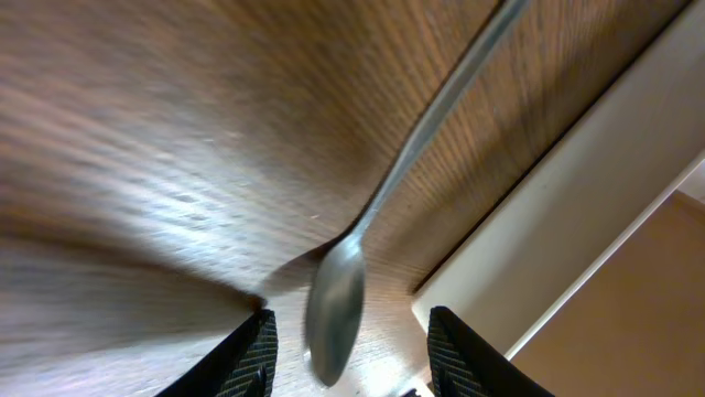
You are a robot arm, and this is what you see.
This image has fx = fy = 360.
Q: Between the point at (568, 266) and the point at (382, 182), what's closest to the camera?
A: the point at (382, 182)
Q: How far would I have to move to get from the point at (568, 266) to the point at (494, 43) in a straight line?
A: 0.100 metres
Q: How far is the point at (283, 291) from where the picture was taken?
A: 0.094 metres
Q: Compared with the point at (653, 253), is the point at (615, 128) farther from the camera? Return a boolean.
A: false
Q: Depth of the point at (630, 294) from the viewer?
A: 0.884 metres
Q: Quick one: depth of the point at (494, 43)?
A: 0.083 metres
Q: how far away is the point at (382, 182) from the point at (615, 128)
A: 0.129 metres
